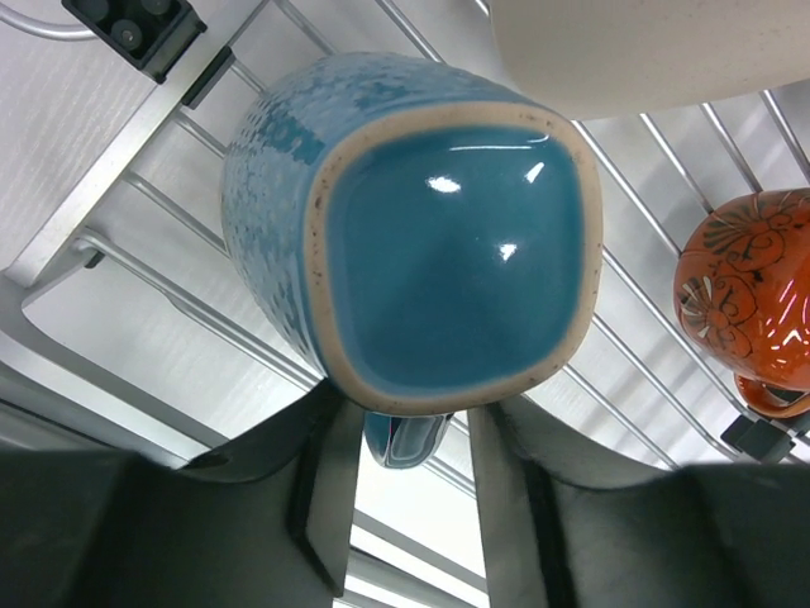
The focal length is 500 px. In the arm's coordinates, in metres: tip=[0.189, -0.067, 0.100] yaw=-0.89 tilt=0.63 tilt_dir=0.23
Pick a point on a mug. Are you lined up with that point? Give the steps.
Mug: pixel (743, 265)
Where the gripper would land if lowered vertically: (414, 368)
Gap right in the picture ≈ 0.134 m
Gap up in the picture ≈ 0.020 m
Picture right, in the arm's axes = (cos(yaw), sin(yaw)) = (cos(-0.89), sin(-0.89)) = (0.629, -0.777)
Picture up, in the arm's axes = (-sin(yaw), cos(yaw)) = (0.777, 0.629)
Move = gap right × picture right + gap up × picture up = 0.134 × (0.629, -0.777) + 0.020 × (0.777, 0.629) = (0.100, -0.092) m
Target = tip + move = (0.189, -0.067) + (0.100, -0.092) = (0.289, -0.159) m
Distance to move = √(0.100² + (-0.092)²) = 0.136 m
Lined up (within 0.02 m)? 0.136 ≥ 0.02, so no
